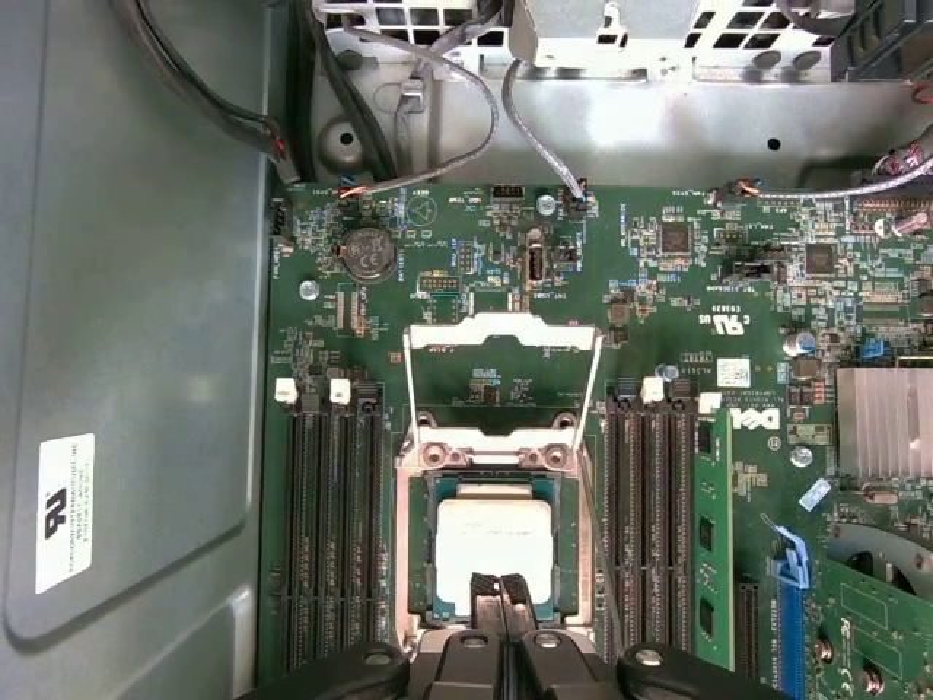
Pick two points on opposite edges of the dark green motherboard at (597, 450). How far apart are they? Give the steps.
Real size ≈ 17.9 cm
Edge pixels: (595, 641), (602, 187)
Size in pixels = √((602 - 595)² + (641 - 187)²) = 454 px
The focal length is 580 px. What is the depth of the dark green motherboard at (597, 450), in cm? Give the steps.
Depth = focal length × real size / size in pixels = 580 × 17.9 / 454 = 22.9 cm
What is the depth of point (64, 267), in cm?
11.9
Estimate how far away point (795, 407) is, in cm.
22.6
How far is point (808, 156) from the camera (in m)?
0.247
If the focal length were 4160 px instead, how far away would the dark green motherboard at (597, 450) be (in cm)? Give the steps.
Depth = focal length × real size / size in pixels = 4160 × 17.9 / 454 = 164.0 cm
